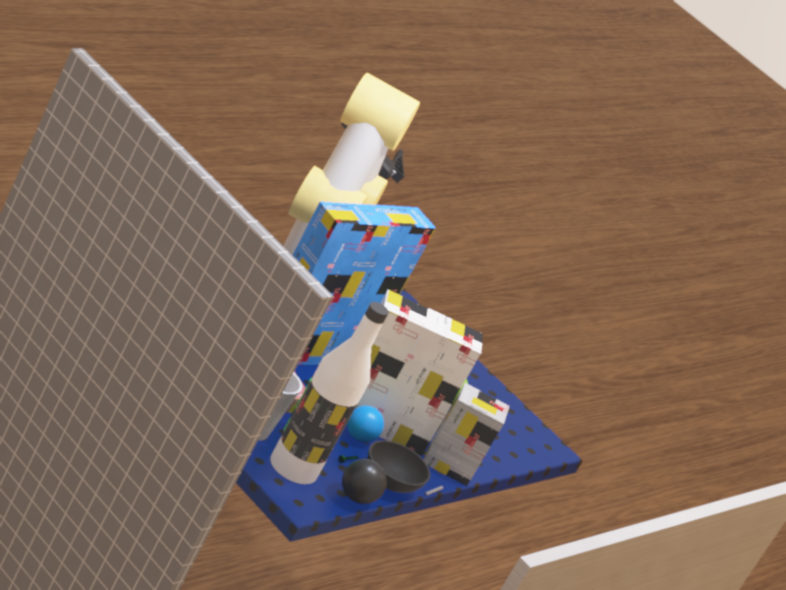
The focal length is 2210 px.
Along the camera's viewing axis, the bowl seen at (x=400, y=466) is 340 centimeters out.
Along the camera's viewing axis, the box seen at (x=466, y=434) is 343 centimeters out.
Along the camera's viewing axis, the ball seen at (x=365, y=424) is 340 centimeters out.
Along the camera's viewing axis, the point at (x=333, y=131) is 599 centimeters out.
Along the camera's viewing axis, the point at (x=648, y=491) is 513 centimeters out.
